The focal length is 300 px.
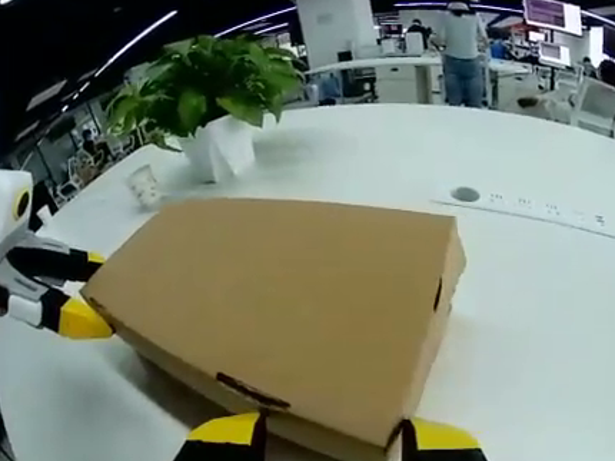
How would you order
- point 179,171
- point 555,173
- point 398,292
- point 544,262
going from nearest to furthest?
point 398,292
point 544,262
point 555,173
point 179,171

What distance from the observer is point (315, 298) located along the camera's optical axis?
0.137 metres

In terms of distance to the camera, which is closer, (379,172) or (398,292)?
(398,292)

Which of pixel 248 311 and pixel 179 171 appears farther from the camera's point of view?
pixel 179 171

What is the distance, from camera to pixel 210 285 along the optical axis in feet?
0.541

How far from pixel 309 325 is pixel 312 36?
17.892ft

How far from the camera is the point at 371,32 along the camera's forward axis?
4.343 meters

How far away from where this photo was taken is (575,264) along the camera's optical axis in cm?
22.8

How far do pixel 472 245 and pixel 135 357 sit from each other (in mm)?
382

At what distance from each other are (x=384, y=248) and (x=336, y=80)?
4.230m

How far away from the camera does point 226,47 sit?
1.513 ft

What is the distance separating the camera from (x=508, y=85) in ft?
7.015

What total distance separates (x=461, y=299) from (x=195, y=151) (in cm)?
53.7

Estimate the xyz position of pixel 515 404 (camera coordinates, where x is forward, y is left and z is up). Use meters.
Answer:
(0.146, -0.144, -0.116)

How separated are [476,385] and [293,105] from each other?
3572mm

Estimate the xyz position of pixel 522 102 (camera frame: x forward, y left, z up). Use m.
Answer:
(2.138, -1.965, 1.316)

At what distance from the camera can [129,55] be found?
14.801ft

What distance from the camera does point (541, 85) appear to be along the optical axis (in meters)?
1.953

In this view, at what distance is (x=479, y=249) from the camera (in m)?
0.281

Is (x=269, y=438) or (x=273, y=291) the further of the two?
(x=269, y=438)

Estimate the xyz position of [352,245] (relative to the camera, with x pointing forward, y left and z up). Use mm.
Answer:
(163, -25, -8)

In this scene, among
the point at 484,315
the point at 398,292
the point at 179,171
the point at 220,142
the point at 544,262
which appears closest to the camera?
the point at 398,292

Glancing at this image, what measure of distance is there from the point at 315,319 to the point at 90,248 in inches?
24.77
